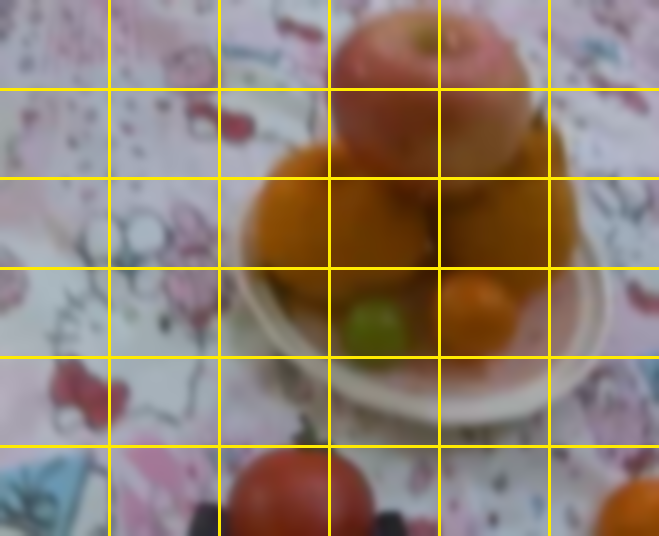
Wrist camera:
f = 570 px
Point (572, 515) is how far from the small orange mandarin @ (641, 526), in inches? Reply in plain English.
Just about 1.5 inches.
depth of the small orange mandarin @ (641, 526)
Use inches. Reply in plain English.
I'd say 7.6 inches.
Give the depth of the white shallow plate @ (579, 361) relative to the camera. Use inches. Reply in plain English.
Roughly 9.9 inches.
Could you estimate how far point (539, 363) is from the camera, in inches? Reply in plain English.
It's roughly 10.4 inches from the lens.
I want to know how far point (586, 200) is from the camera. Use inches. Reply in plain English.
14.1 inches.
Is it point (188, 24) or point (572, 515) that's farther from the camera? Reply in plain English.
Point (188, 24), it's more distant.
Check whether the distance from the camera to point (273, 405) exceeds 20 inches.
no
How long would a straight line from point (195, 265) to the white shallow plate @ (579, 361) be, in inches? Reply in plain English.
Straight line: 7.8 inches.
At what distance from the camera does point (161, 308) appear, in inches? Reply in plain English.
Depth: 10.7 inches.
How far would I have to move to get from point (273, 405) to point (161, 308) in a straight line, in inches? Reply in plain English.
approx 3.1 inches
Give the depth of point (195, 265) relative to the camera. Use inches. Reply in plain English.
Depth: 11.4 inches.
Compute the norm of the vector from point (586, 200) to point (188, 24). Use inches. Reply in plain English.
Best guess: 13.7 inches.
